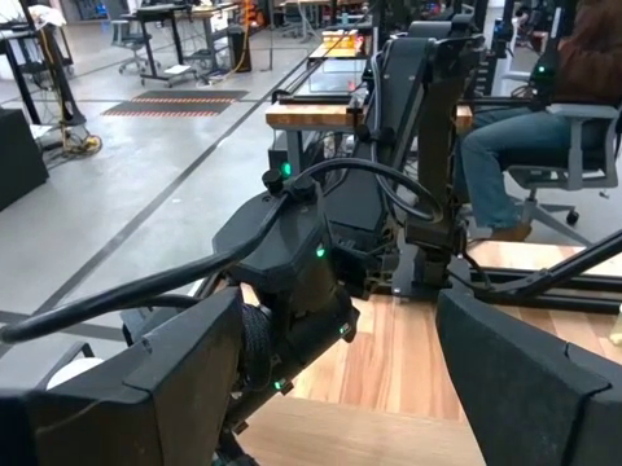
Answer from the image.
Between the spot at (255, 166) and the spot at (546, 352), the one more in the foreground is the spot at (546, 352).
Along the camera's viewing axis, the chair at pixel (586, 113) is 143.0 centimeters out.
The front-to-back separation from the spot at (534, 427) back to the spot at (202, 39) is 515.2 centimeters.
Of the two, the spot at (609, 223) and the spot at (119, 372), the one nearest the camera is the spot at (119, 372).
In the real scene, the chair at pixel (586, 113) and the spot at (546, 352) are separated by 168.9 centimeters, point to point.
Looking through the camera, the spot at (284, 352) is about 27.2 centimeters away.
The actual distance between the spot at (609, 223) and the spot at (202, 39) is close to 481.5 centimeters.
